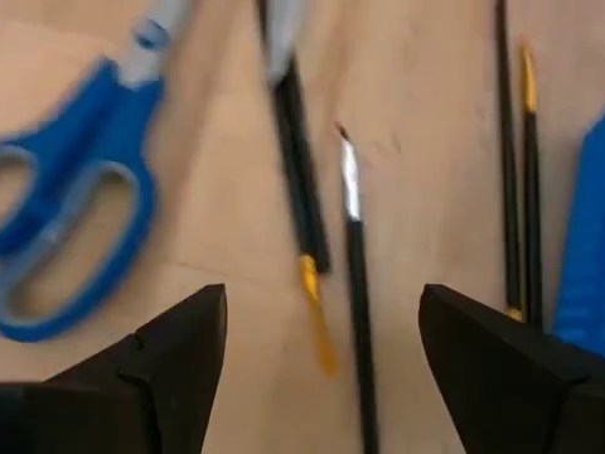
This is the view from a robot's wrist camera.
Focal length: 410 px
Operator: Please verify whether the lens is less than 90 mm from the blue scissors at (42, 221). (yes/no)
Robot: no
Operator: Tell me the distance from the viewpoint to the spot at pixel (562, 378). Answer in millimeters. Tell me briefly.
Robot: The depth of the spot at pixel (562, 378) is 61 mm.
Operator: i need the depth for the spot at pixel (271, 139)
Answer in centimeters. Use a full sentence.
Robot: In camera coordinates, the spot at pixel (271, 139) has a depth of 14.9 cm.
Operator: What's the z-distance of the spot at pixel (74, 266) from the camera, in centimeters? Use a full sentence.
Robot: From the lens, the spot at pixel (74, 266) is about 13.3 cm away.
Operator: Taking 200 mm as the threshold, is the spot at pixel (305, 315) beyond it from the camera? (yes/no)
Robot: no
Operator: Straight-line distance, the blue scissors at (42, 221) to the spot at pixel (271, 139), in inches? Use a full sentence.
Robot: The distance separating the blue scissors at (42, 221) and the spot at pixel (271, 139) is roughly 3.3 in.
